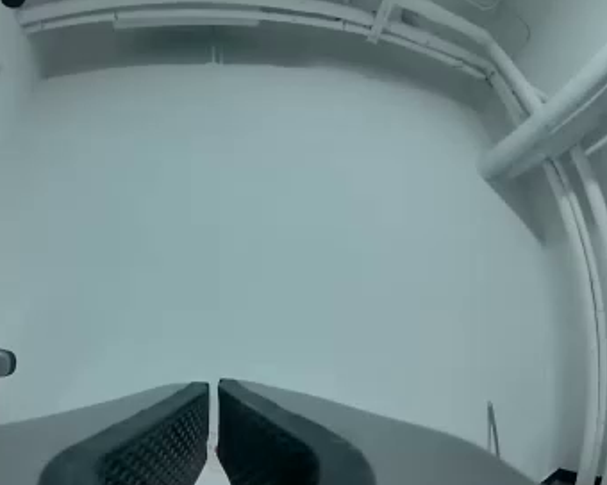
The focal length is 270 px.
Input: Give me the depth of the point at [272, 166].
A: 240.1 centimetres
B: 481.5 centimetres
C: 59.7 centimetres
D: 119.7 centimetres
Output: D
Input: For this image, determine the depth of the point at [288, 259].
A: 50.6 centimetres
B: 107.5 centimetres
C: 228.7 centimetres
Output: B
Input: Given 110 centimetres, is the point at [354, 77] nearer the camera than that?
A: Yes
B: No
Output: B
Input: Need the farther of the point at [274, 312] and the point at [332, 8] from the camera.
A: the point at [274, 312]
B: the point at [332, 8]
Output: B
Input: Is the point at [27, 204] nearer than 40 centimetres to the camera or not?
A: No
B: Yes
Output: A
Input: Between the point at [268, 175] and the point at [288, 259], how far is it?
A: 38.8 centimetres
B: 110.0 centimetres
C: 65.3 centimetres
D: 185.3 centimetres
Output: A
